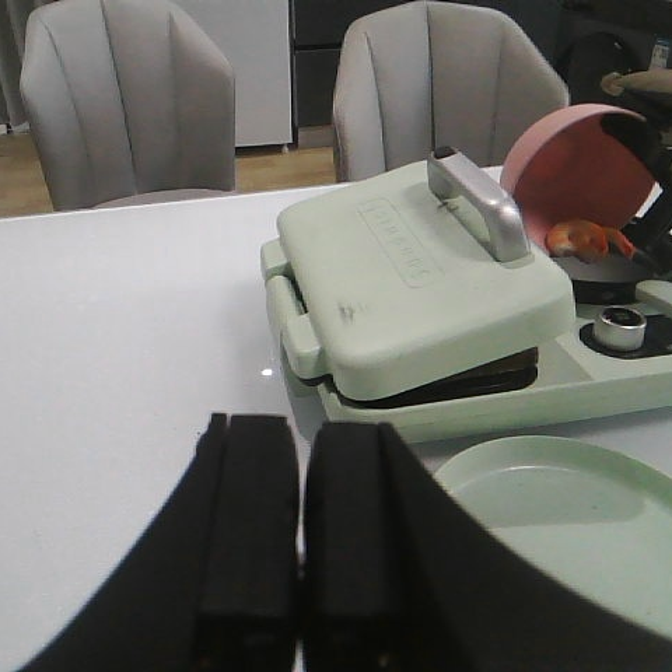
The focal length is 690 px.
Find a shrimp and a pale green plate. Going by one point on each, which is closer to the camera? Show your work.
Shrimp: at (583, 238), depth ≈ 58.5 cm
Pale green plate: at (583, 510), depth ≈ 43.3 cm
Depths: 43.3 < 58.5
Closer: pale green plate
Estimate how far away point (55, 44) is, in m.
1.543
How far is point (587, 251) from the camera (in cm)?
58.3
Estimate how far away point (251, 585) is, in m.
0.075
